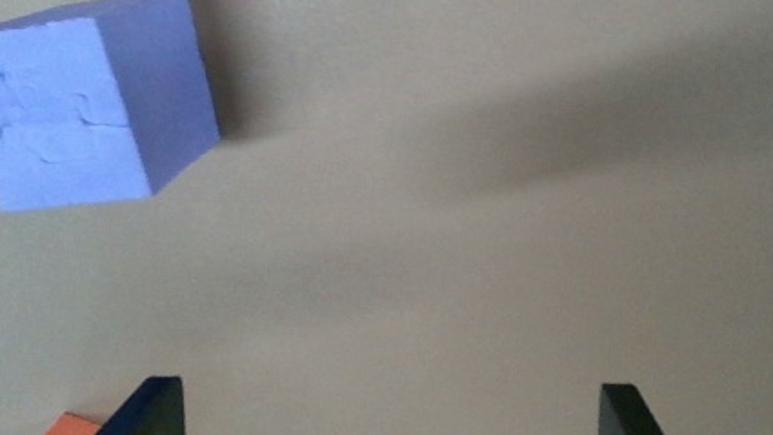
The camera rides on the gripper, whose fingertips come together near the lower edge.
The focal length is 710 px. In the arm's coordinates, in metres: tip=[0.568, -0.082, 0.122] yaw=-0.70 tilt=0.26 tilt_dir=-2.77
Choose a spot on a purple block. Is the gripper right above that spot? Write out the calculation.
Purple block: pixel (77, 102)
Spot straight below the gripper: (450, 209)
Error right in the picture ≈ -0.113 m
Error up in the picture ≈ 0.059 m
Picture right, in the arm's axes = (cos(yaw), sin(yaw)) = (cos(-0.70), sin(-0.70)) = (0.765, -0.644)
Picture up, in the arm's axes = (-sin(yaw), cos(yaw)) = (0.644, 0.765)
Move = error right × picture right + error up × picture up = -0.113 × (0.765, -0.644) + 0.059 × (0.644, 0.765) = (-0.048, 0.118) m
Goal = tip + move = (0.568, -0.082) + (-0.048, 0.118) = (0.520, 0.036) m
Length of the move = √((-0.048)² + 0.118²) = 0.127 m
Lined up (within 0.02 m)? 0.127 ≥ 0.02, so no
